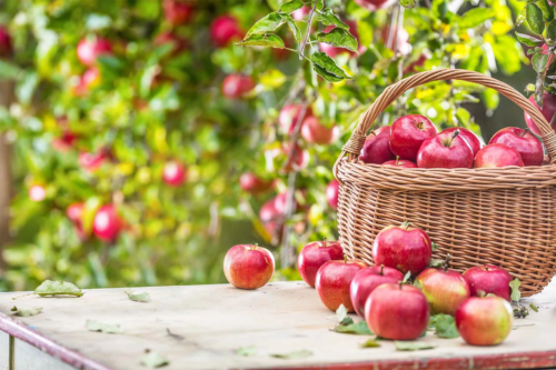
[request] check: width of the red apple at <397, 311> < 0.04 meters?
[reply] No.
